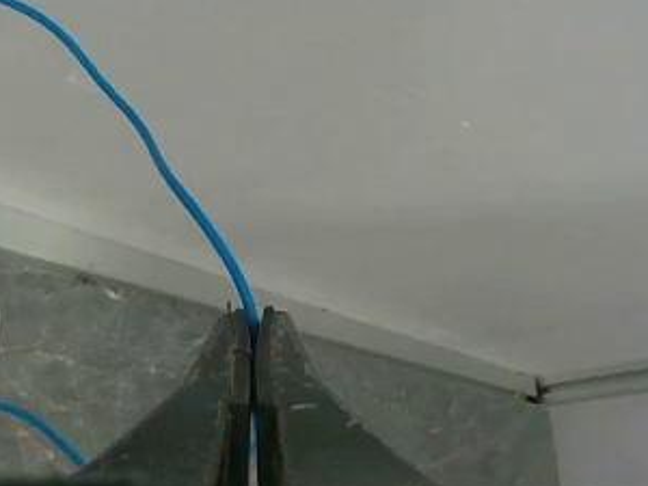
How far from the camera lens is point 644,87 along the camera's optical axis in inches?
13.68

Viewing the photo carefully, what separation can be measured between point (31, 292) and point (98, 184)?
0.200 ft

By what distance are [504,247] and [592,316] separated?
20.5 cm

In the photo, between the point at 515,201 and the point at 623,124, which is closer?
the point at 623,124

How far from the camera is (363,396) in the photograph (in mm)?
615

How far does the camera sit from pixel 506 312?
26.00 inches

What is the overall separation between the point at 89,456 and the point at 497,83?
25.4 centimetres

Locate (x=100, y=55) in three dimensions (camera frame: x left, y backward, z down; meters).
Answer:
(0.081, -0.299, -0.068)

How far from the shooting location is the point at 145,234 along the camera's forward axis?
45.9cm

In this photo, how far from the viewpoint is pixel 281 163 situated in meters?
0.391

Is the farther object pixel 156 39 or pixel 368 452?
pixel 156 39

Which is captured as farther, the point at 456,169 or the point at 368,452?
the point at 456,169

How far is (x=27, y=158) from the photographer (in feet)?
1.218

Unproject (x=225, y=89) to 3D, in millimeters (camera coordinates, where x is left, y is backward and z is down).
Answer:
(38, -326, -60)

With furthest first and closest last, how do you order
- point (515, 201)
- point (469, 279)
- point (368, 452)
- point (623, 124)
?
point (469, 279), point (515, 201), point (623, 124), point (368, 452)

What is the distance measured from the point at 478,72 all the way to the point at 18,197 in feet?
0.741

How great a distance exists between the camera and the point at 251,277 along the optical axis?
54.5 centimetres

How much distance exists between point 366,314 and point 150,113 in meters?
0.336

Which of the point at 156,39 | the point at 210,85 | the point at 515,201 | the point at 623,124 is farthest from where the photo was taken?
the point at 515,201

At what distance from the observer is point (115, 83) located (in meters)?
0.318

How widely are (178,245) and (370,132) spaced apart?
15.8cm

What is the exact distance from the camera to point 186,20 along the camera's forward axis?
283 millimetres

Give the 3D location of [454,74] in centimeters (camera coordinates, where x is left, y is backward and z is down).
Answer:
(-5.0, -32.8, -6.5)
